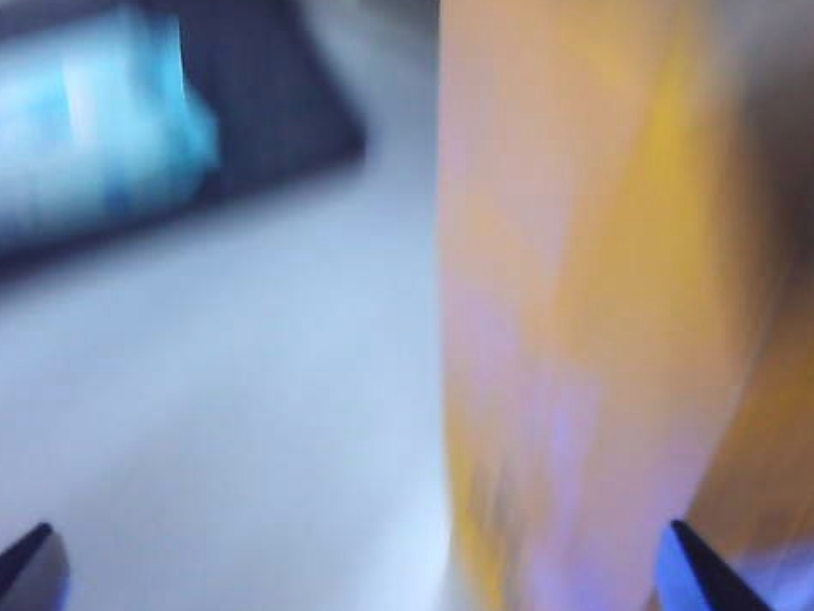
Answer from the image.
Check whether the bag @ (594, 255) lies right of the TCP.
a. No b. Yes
b
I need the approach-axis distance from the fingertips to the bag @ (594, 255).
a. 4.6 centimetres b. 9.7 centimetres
a
